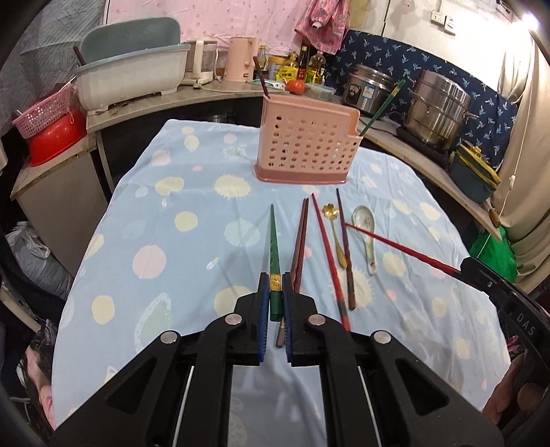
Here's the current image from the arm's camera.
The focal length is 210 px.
A string stretched from the blue dotted tablecloth near (193, 261) to the basin near (132, 77) would measure 24.5 inches.
Judging by eye, the pink perforated utensil holder near (305, 141) is 12.8 inches from the camera.
The red chopstick near (326, 247) sits 11.1 inches from the camera.
Straight-line distance, the pink perforated utensil holder near (305, 141) to the dark chopstick near (345, 240): 6.7 inches.
Seen from the camera, the white ceramic spoon near (366, 222) lies at a depth of 12.6 inches.
